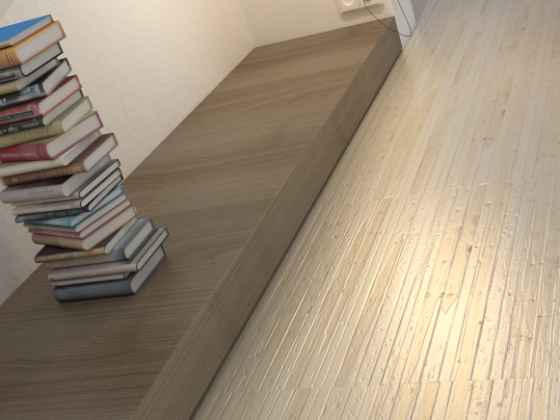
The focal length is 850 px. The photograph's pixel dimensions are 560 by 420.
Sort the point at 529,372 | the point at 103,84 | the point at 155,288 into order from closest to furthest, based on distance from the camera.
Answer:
the point at 529,372 → the point at 155,288 → the point at 103,84

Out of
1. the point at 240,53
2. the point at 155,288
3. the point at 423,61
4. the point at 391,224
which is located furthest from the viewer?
the point at 240,53

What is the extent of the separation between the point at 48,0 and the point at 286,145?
35.2 inches

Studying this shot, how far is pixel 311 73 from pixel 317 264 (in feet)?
4.27

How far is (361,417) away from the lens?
1.75 metres

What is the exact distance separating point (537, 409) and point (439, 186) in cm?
109

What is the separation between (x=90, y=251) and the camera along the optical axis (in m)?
2.19

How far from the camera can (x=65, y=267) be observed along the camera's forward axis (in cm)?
229

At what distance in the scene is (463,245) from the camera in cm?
223

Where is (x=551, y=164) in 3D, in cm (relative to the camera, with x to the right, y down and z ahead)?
(79, -13, 248)

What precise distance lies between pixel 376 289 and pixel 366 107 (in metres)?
1.33

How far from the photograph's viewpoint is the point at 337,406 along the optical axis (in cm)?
180

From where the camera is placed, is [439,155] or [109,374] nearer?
[109,374]

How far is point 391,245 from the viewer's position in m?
2.36

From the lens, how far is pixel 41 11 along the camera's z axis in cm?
277

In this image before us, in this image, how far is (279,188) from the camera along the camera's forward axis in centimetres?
254

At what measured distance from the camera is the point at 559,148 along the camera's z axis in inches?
101

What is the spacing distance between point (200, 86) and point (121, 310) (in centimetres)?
168

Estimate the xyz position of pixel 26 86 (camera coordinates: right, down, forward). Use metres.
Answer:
(-0.59, -0.29, 2.04)

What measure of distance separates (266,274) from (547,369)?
0.89m

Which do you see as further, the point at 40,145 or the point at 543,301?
the point at 40,145

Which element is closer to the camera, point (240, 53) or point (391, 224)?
point (391, 224)

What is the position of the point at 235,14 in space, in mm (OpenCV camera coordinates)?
(-205, -908, 4042)
